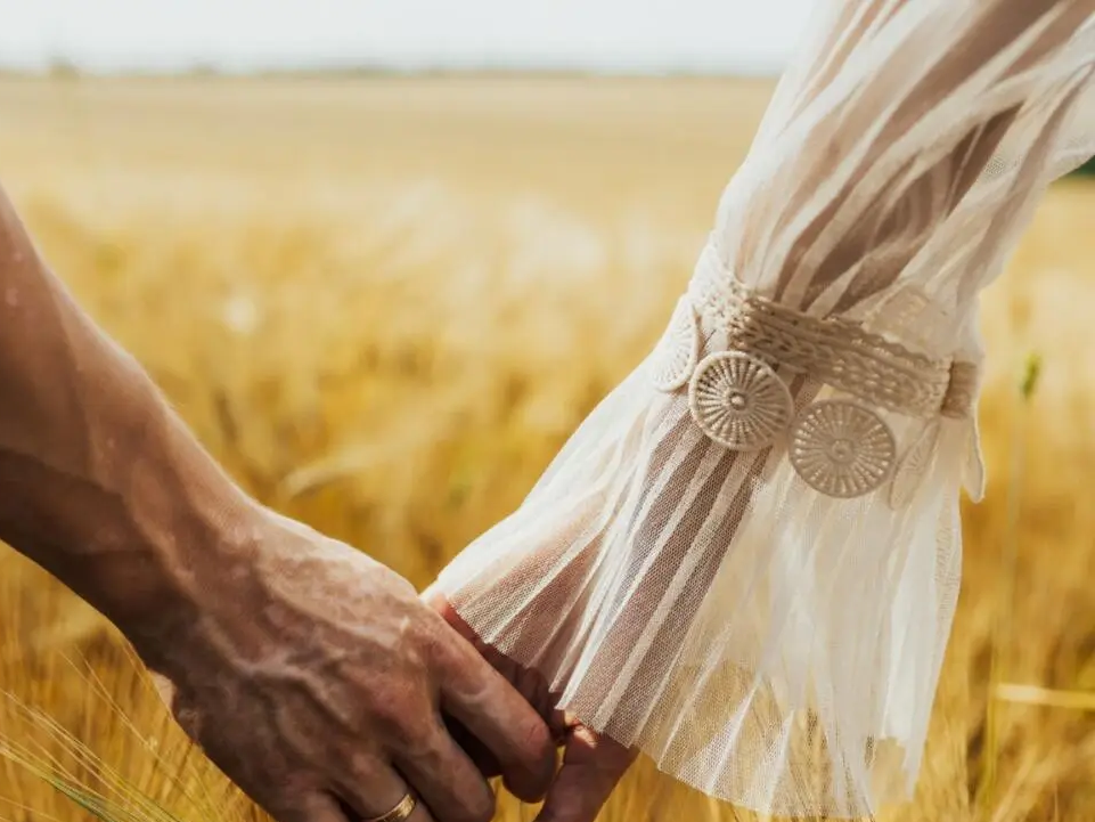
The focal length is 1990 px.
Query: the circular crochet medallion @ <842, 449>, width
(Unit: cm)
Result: approximately 3.8 cm
